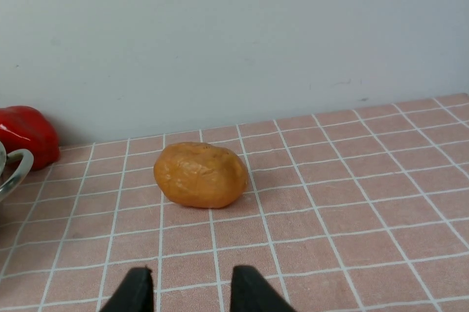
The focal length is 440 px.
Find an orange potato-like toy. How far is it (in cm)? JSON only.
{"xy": [199, 170], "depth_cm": 40.9}
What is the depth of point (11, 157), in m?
0.445
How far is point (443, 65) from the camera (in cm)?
53.7
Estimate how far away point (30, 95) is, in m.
0.585
